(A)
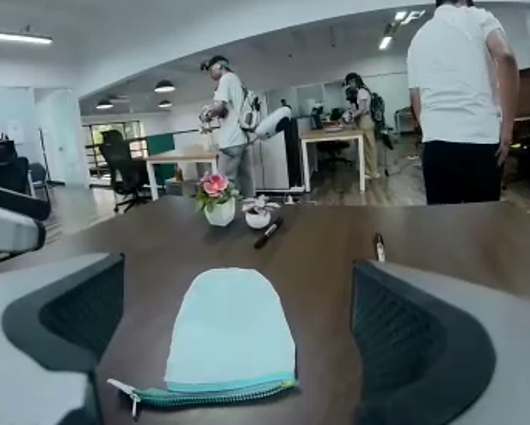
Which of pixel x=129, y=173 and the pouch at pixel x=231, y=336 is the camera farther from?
pixel x=129, y=173
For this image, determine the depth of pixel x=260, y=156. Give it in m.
2.80
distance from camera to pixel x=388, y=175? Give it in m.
3.23
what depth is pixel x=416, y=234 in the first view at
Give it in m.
0.48
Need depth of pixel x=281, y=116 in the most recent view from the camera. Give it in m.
1.97
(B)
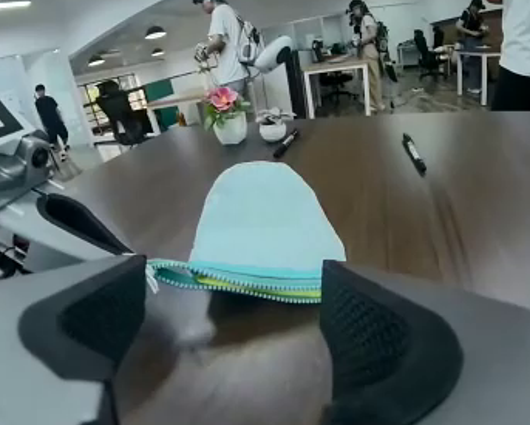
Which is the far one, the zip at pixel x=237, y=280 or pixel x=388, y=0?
pixel x=388, y=0
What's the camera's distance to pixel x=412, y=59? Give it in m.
4.03
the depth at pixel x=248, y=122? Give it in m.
0.69
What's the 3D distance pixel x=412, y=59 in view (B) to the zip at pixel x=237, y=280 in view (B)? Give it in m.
6.02
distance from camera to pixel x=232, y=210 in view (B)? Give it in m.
0.27
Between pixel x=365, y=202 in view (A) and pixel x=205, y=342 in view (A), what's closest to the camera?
pixel x=205, y=342 in view (A)
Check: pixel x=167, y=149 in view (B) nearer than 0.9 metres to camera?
yes
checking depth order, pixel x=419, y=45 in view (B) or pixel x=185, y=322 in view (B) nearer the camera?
pixel x=185, y=322 in view (B)
